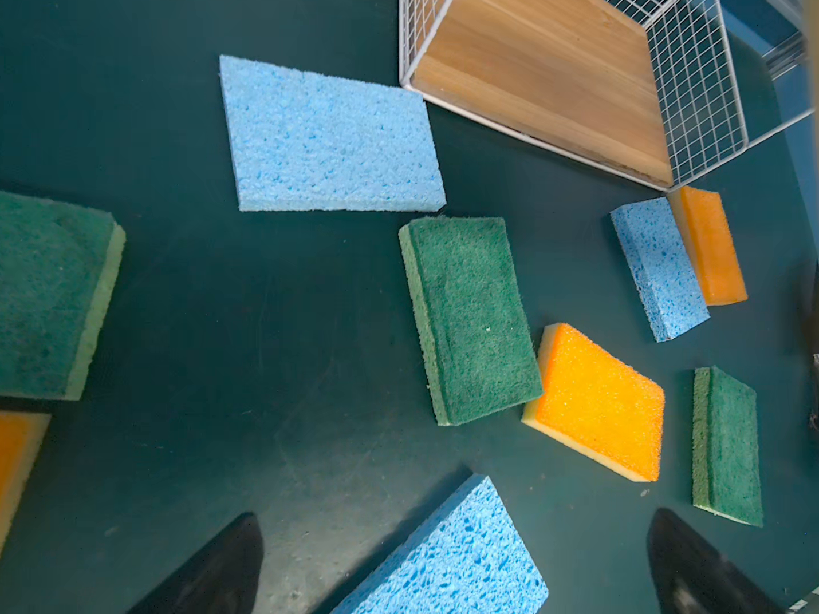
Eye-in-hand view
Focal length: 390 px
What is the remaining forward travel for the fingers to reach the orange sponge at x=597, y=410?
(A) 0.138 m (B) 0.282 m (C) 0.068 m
(A) 0.138 m
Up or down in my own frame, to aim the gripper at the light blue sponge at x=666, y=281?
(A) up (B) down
(B) down
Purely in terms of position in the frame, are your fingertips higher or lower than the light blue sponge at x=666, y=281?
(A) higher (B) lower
(B) lower
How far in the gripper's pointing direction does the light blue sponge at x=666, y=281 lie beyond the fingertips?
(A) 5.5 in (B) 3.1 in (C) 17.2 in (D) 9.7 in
(D) 9.7 in
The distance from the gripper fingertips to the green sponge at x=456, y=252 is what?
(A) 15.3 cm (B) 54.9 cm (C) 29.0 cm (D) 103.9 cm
(A) 15.3 cm
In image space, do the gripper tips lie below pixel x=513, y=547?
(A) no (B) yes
(A) no
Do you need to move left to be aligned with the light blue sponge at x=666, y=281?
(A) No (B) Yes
(A) No
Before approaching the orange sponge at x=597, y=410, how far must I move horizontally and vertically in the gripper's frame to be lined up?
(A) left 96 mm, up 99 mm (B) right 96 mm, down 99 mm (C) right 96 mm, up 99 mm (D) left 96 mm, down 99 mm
(B) right 96 mm, down 99 mm
